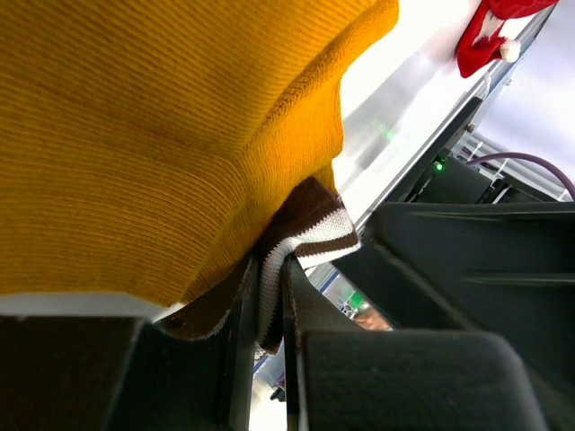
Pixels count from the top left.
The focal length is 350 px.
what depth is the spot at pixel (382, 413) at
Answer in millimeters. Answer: 29 millimeters, roughly.
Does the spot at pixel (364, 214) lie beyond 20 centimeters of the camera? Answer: yes
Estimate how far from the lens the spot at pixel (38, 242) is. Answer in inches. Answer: It's roughly 2.6 inches from the lens.
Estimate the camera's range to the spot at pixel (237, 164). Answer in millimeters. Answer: 95 millimeters, roughly.
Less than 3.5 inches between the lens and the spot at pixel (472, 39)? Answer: no
